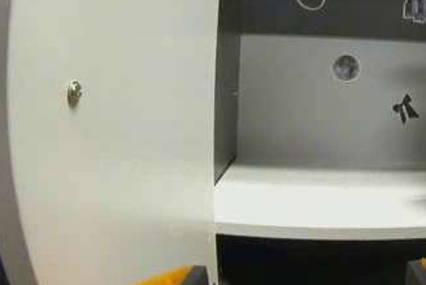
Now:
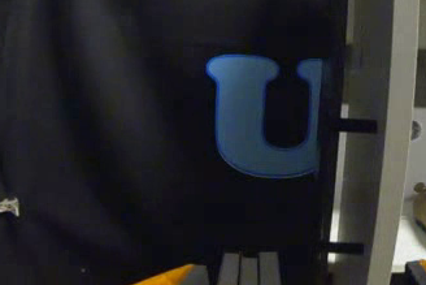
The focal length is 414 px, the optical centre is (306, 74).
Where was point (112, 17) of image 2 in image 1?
out of view
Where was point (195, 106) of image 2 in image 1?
hidden
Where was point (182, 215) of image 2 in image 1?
hidden
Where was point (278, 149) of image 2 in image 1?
hidden
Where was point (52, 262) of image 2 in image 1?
out of view
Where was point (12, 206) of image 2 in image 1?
out of view
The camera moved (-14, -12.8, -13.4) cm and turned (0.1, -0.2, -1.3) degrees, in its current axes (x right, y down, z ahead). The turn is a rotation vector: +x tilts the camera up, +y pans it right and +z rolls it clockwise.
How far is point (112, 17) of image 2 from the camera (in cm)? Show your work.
Match in image 1: out of view, so can't triangulate
Depth by eye ≈ 90.1 cm
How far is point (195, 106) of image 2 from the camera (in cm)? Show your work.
Match in image 1: hidden, so can't triangulate
Depth by eye ≈ 96.6 cm
